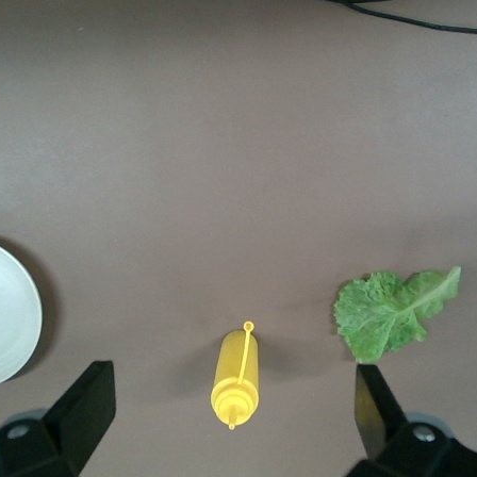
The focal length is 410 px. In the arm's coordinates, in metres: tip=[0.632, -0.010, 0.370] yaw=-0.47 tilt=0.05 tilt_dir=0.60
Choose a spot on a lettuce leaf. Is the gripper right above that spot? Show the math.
Lettuce leaf: pixel (391, 312)
Going straight down, the gripper lands at: (247, 249)
Gap right in the image ~ 0.183 m
Gap up in the image ~ -0.082 m
Image right, in the arm's axes = (cos(yaw), sin(yaw)) = (cos(-0.47), sin(-0.47)) = (0.892, -0.453)
Image up, in the arm's axes = (-sin(yaw), cos(yaw)) = (0.453, 0.892)
Move = gap right * image right + gap up * image up = 0.183 * (0.892, -0.453) + (-0.082) * (0.453, 0.892) = (0.126, -0.156) m
Target = tip + move = (0.632, -0.010) + (0.126, -0.156) = (0.758, -0.166) m
Distance to move = sqrt(0.126**2 + (-0.156)**2) = 0.201 m
Lined up (within 0.02 m)? 0.201 >= 0.02, so no
